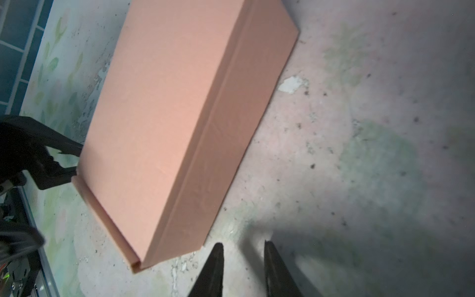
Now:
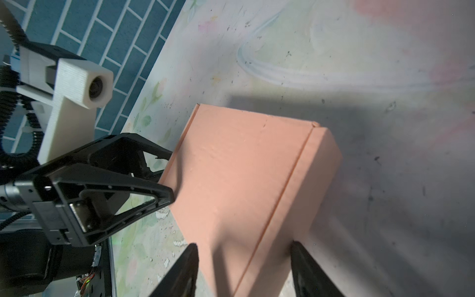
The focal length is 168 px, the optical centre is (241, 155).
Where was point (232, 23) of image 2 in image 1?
out of view
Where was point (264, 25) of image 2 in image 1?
out of view
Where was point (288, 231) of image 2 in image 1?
moved
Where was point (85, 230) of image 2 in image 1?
moved
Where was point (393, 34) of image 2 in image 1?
out of view
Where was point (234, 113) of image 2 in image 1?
out of view
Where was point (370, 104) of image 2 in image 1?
out of view
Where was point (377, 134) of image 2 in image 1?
out of view
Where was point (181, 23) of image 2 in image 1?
out of view
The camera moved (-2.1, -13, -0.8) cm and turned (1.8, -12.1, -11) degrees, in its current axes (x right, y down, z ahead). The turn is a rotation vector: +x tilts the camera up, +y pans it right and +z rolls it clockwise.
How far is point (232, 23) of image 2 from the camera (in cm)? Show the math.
In image 1: out of view, so can't triangulate
Depth ≈ 27.1 cm
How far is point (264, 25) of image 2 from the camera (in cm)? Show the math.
In image 1: out of view, so can't triangulate
Depth ≈ 22.5 cm
